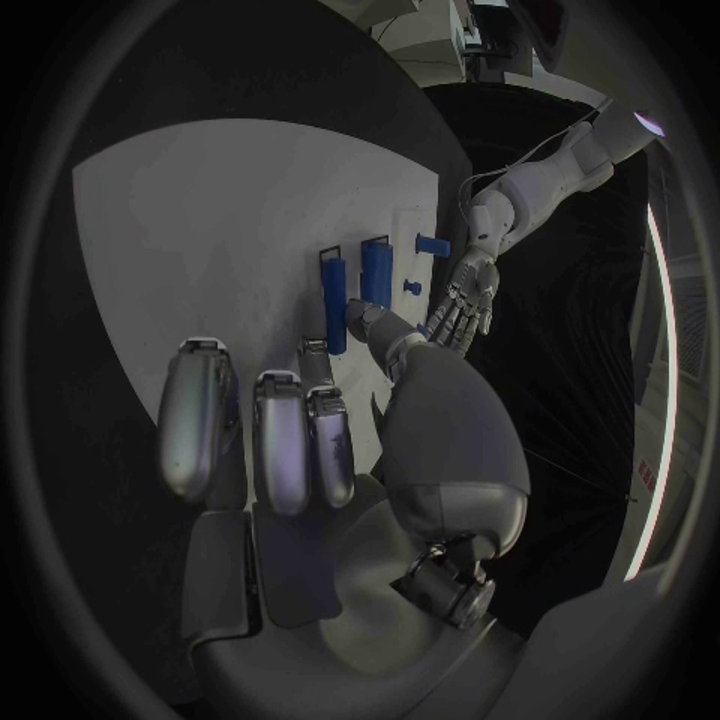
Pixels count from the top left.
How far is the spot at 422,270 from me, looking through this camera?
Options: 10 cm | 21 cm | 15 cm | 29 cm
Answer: 29 cm
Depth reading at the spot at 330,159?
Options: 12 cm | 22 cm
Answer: 12 cm
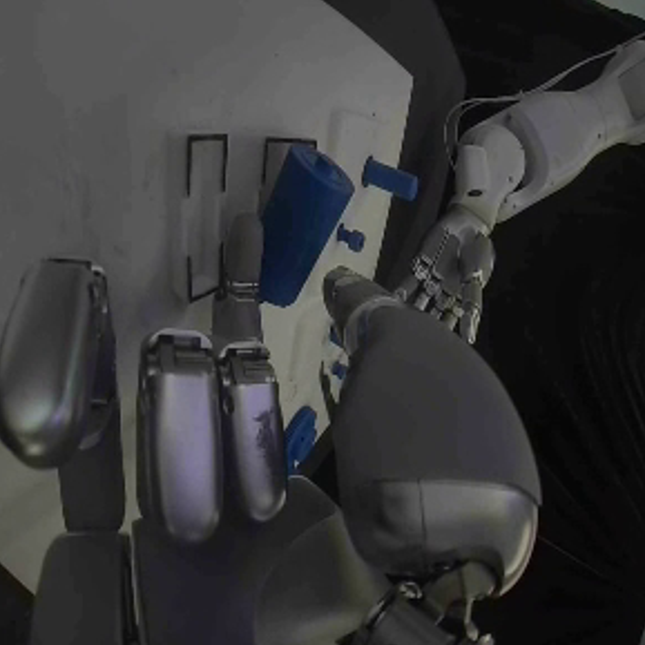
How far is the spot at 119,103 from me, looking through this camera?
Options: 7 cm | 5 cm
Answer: 7 cm
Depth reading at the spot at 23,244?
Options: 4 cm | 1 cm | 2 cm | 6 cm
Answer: 6 cm
